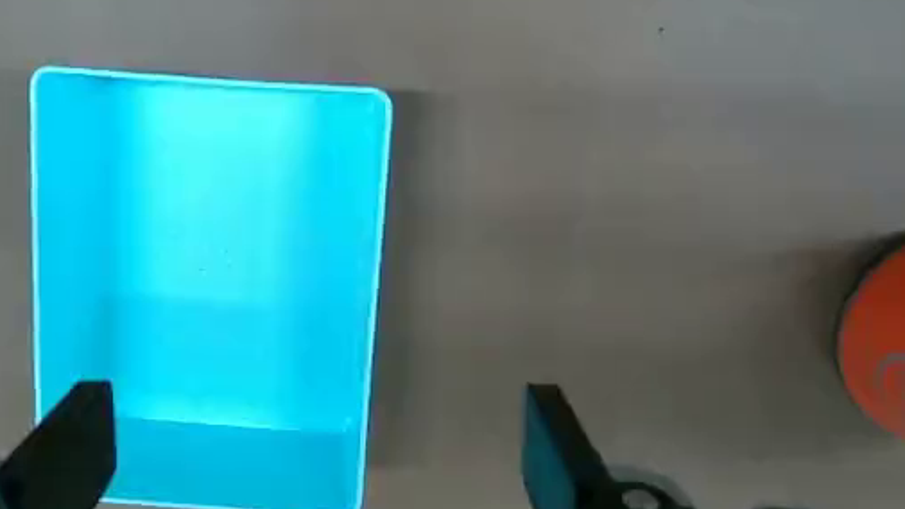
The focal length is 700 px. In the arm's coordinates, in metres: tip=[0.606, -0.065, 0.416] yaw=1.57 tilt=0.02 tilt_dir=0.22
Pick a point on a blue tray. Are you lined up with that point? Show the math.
Blue tray: pixel (206, 208)
Going straight down, the gripper lands at: (355, 156)
Offset right in the image ≈ -0.123 m
Offset up in the image ≈ -0.043 m
Image right, in the arm's axes = (cos(yaw), sin(yaw)) = (cos(1.57), sin(1.57)) = (0.001, 1.000)
Image up, in the arm's axes = (-sin(yaw), cos(yaw)) = (-1.000, 0.001)
Move = offset right × image right + offset up × image up = -0.123 × (0.001, 1.000) + (-0.043) × (-1.000, 0.001) = (0.043, -0.123) m
Goal = tip + move = (0.606, -0.065) + (0.043, -0.123) = (0.649, -0.188) m
Distance to move = √(0.043² + (-0.123)²) = 0.130 m
Lined up (within 0.02 m)? 0.130 ≥ 0.02, so no
